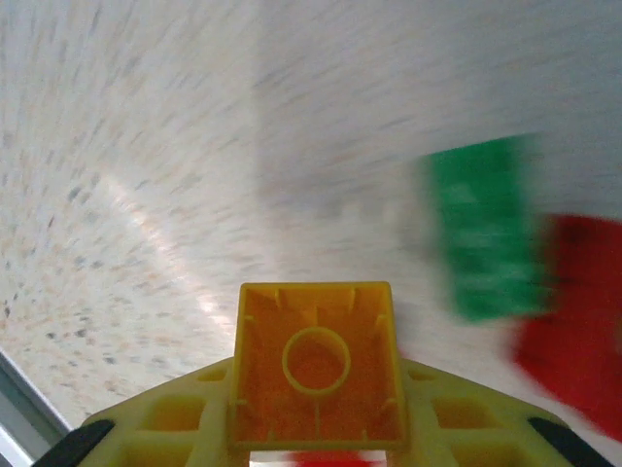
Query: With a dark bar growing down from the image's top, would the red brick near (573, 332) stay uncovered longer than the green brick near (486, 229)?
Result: yes
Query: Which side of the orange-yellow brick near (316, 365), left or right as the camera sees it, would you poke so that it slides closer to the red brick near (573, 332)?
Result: left
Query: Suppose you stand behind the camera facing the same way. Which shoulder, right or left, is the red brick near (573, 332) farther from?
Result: left
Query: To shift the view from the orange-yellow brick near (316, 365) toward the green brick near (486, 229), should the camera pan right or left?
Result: right
